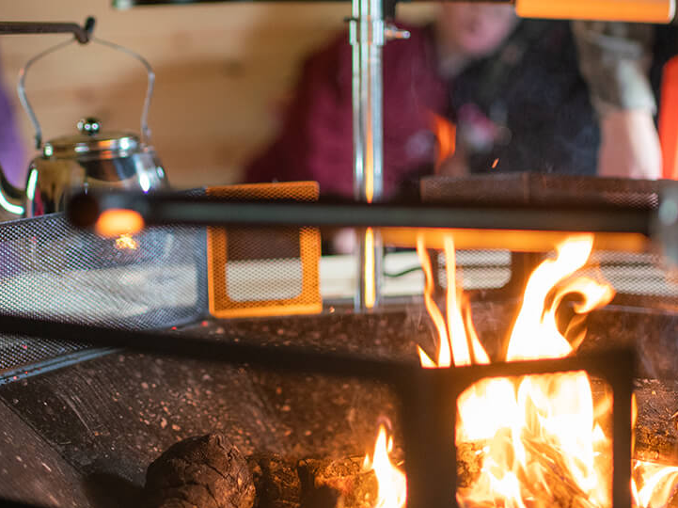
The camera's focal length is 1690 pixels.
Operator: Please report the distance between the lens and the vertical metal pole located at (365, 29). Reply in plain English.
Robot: Looks like 1.99 m.
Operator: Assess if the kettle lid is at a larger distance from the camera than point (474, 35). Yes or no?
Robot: No.
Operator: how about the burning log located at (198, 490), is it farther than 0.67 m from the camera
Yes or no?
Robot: Yes.
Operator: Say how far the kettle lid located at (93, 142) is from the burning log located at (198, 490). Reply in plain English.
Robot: I'd say 0.45 m.
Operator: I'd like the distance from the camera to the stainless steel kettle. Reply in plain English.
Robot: Its depth is about 1.88 m.
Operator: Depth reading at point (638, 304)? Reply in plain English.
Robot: That's 1.85 m.
